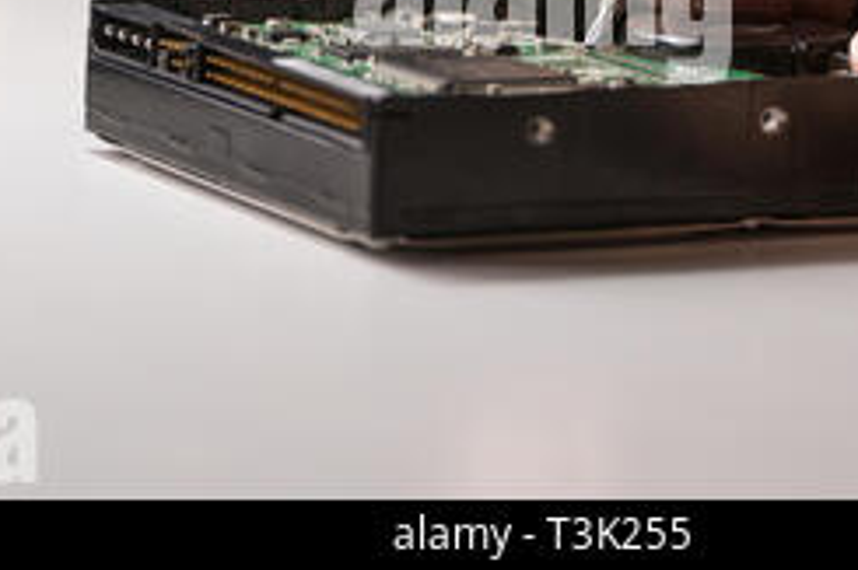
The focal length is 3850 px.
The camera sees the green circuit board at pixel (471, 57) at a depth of 68.4 cm.
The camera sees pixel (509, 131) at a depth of 65.1 cm.
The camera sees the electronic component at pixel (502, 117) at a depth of 65.0 cm.
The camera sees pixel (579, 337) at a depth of 62.2 cm.
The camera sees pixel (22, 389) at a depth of 58.8 cm.
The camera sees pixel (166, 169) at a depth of 71.4 cm.
